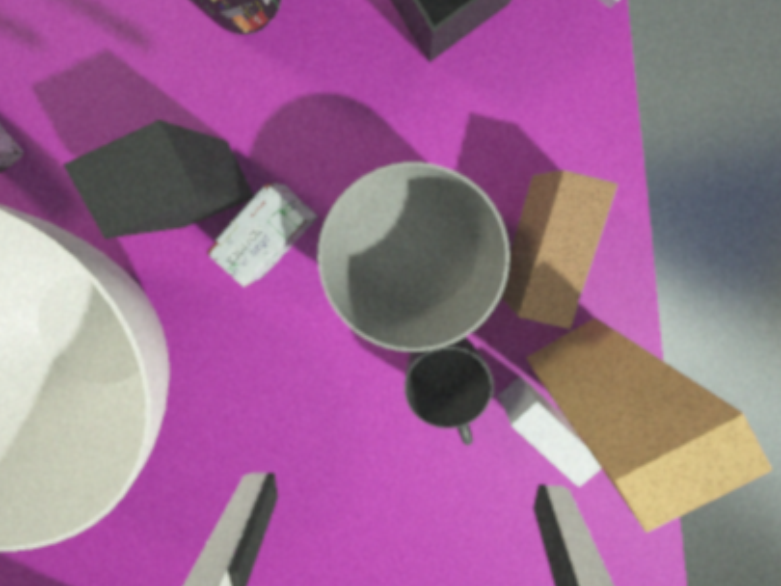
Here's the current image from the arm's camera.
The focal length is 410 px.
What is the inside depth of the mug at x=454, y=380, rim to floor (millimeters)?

60 mm

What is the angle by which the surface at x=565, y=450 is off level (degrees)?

1°

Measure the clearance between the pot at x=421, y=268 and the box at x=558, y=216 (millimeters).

21 mm

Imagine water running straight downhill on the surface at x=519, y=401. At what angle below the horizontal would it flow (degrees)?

89°

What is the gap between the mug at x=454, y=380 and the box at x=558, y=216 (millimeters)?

44 mm

